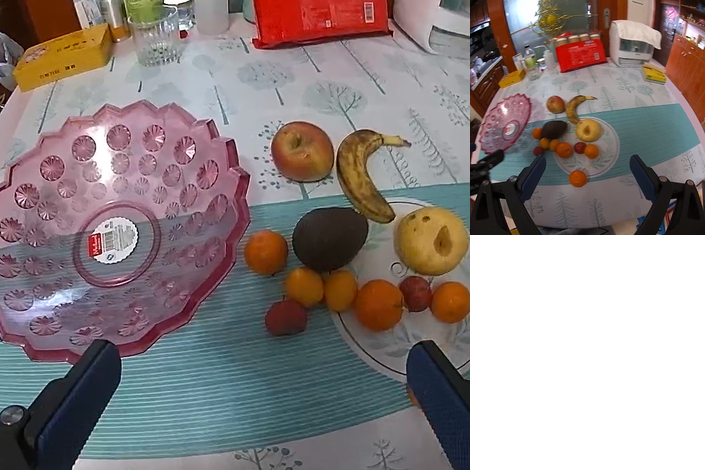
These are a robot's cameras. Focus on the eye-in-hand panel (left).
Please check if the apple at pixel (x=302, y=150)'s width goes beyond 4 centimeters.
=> Yes.
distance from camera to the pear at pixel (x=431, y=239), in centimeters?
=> 28.4 centimeters or so.
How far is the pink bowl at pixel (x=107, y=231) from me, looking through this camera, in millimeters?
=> 331 millimeters.
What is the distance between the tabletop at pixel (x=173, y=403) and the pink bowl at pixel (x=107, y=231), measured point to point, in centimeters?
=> My estimate is 18.5 centimeters.
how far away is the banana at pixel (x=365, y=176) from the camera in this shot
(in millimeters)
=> Roughly 343 millimeters from the viewpoint.
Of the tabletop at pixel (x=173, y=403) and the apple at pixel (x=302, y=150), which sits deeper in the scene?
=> The apple lies farther out.
